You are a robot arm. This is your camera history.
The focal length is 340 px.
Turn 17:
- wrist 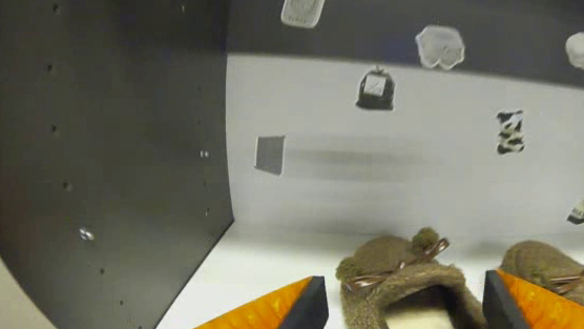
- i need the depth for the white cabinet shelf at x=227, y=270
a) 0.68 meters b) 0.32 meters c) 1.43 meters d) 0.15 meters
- b
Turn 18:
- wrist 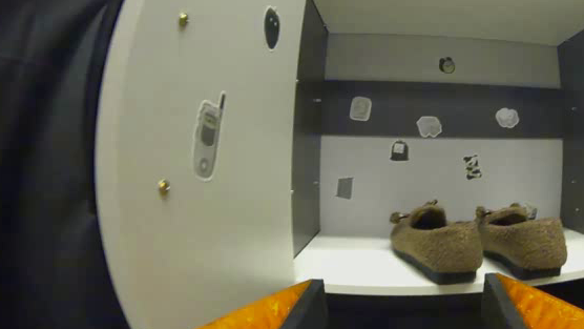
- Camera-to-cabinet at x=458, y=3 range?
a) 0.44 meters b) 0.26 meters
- a
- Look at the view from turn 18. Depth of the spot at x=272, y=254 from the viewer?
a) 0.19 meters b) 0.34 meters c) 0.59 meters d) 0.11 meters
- b
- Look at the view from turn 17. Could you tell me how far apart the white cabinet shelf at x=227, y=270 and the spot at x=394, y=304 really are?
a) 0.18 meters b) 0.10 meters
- a
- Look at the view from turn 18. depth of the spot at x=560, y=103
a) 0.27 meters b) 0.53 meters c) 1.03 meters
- b
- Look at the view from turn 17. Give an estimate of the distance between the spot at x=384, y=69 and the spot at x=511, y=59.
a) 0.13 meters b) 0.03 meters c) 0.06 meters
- a
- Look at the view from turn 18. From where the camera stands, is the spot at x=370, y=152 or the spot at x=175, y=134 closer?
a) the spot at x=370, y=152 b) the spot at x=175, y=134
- b
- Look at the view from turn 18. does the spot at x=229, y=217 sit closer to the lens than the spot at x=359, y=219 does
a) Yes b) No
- a
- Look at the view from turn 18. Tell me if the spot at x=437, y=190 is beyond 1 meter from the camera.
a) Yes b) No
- b
